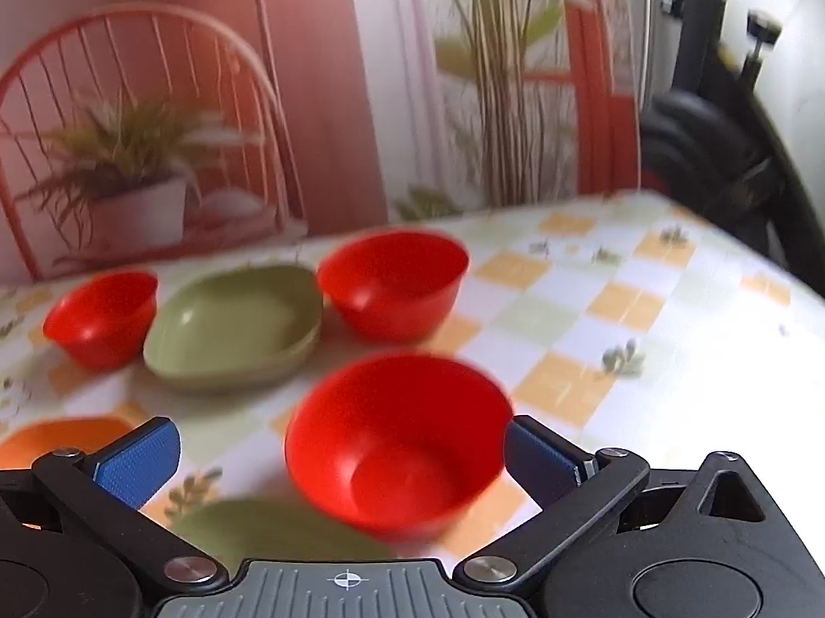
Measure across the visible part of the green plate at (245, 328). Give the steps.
True size: about 15.4 cm
Edges: (144, 347), (322, 312)
Size in pixels = sqrt((322 - 144)^2 + (347 - 312)^2) = 181 px
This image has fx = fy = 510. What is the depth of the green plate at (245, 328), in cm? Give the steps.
Distance from the camera = focal length * true size / size in pixels = 510 * 15.4 / 181 = 43.4 cm
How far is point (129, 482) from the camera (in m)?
0.10
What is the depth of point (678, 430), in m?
0.28
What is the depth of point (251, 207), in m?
0.70
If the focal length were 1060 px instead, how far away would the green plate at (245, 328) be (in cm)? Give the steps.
Distance from the camera = focal length * true size / size in pixels = 1060 * 15.4 / 181 = 90.2 cm
